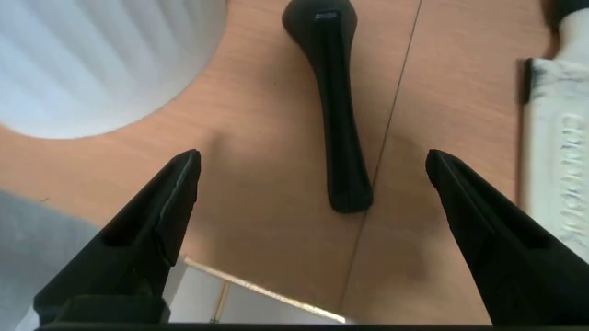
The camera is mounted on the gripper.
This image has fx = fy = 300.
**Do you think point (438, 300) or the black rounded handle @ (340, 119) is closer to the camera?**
point (438, 300)

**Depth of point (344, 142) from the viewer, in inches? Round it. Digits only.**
6

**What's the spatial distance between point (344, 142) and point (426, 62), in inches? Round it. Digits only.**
3

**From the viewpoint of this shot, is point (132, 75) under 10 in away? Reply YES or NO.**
YES.

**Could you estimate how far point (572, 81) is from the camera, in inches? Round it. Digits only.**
7

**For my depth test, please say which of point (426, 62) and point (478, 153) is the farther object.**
point (426, 62)

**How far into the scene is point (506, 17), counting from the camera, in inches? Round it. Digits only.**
8

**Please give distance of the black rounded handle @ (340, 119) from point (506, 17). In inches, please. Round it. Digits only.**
6

